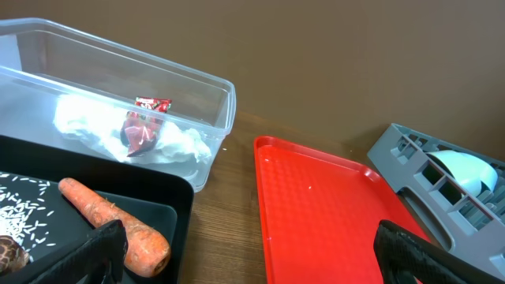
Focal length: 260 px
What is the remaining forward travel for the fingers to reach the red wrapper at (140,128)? ~19.6 cm
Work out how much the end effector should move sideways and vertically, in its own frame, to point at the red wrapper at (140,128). 12.7 cm to the left and 4.1 cm down
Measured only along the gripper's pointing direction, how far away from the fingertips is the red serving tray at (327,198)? ~28.1 cm
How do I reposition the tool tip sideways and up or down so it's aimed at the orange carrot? 8.8 cm to the left and 10.8 cm down
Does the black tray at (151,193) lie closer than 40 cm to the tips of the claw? yes
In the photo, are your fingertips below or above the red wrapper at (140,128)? below
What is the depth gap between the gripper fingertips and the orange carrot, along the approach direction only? ~8.1 cm
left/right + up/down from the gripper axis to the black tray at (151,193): 11.8 cm to the left and 11.3 cm down
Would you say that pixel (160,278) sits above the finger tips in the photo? no
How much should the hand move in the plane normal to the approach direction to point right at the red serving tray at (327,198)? 12.7 cm to the right and 20.6 cm down
